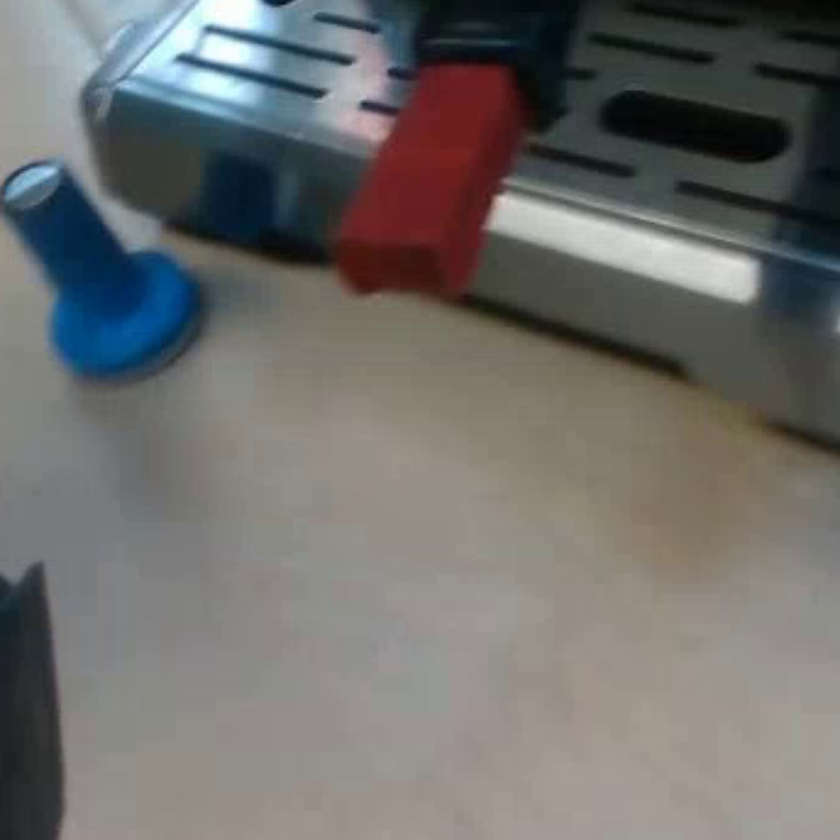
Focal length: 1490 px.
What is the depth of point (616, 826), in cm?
34.8
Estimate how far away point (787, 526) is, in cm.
38.6
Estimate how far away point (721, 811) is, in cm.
34.4
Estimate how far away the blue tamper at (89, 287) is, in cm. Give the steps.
Real size ≈ 7.1 cm
Edge pixels: (0, 212), (172, 357)
Apparent size = √((172 − 0)² + (357 − 212)²) = 225 px
Distance = focal length × real size / apparent size = 1490 × 7.1 / 225 = 47.0 cm
